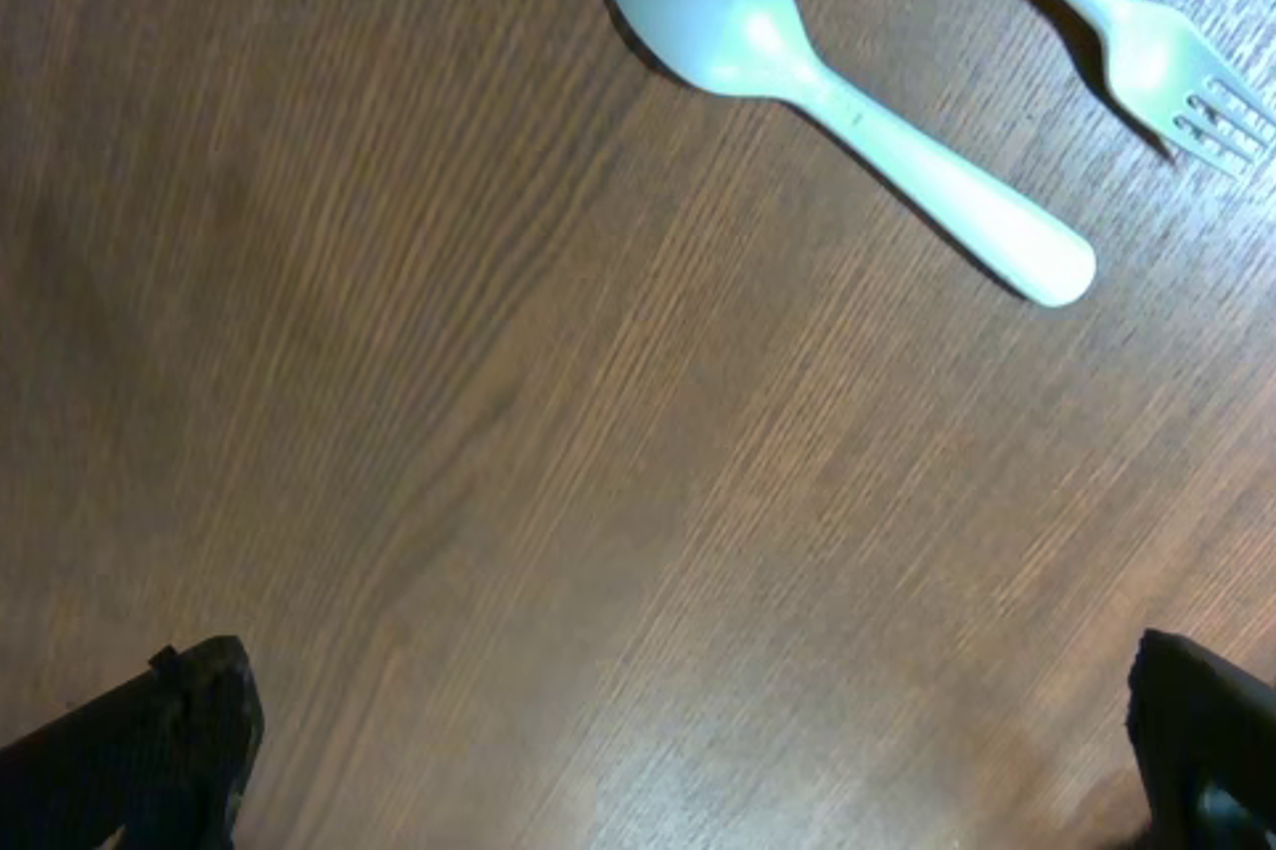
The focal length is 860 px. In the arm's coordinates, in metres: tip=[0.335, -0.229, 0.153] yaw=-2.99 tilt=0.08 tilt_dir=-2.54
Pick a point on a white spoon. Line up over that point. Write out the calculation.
White spoon: pixel (708, 1)
Spot straight below the gripper: (633, 275)
Error right in the picture ≈ 0.018 m
Error up in the picture ≈ 0.072 m
Picture right, in the arm's axes = (cos(yaw), sin(yaw)) = (cos(-2.99), sin(-2.99)) = (-0.989, -0.151)
Picture up, in the arm's axes = (-sin(yaw), cos(yaw)) = (0.151, -0.989)
Move = error right * picture right + error up * picture up = 0.018 * (-0.989, -0.151) + 0.072 * (0.151, -0.989) = (-0.007, -0.074) m
New position = tip + move = (0.335, -0.229) + (-0.007, -0.074) = (0.328, -0.303) m
Distance to move = sqrt((-0.007)^2 + (-0.074)^2) = 0.074 m
Lined up before moving (within 0.02 m)? 0.074 >= 0.02, so no
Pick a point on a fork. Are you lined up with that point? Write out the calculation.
Fork: pixel (1176, 86)
Spot straight below the gripper: (633, 275)
Error right in the picture ≈ 0.145 m
Error up in the picture ≈ 0.053 m
Picture right, in the arm's axes = (cos(yaw), sin(yaw)) = (cos(-2.99), sin(-2.99)) = (-0.989, -0.151)
Picture up, in the arm's axes = (-sin(yaw), cos(yaw)) = (0.151, -0.989)
Move = error right * picture right + error up * picture up = 0.145 * (-0.989, -0.151) + 0.053 * (0.151, -0.989) = (-0.135, -0.074) m
New position = tip + move = (0.335, -0.229) + (-0.135, -0.074) = (0.200, -0.303) m
Distance to move = sqrt((-0.135)^2 + (-0.074)^2) = 0.154 m
Lined up (within 0.02 m)? 0.154 >= 0.02, so no
